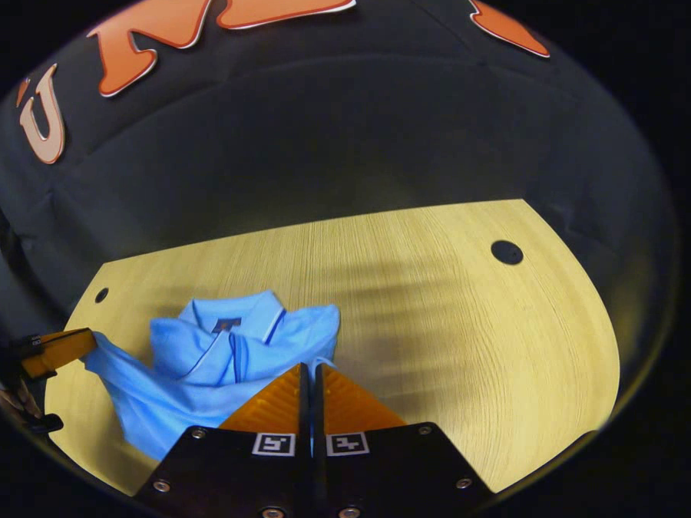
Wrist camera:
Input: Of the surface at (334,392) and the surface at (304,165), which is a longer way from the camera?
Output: Of the pair the surface at (334,392) and the surface at (304,165), the one farther out is the surface at (304,165).
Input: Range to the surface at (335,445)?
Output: The surface at (335,445) lies at roughly 2.4 in from the camera.
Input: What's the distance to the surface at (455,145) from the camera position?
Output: From the viewpoint of this photo, the surface at (455,145) is 11.9 in away.
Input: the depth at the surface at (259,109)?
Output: The picture puts the surface at (259,109) at a depth of 9.5 in.
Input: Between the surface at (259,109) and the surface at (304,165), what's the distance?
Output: The vector from the surface at (259,109) to the surface at (304,165) has a length of 4.5 in.
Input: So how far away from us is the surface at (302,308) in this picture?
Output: The estimated depth of the surface at (302,308) from the camera is 11.7 in.
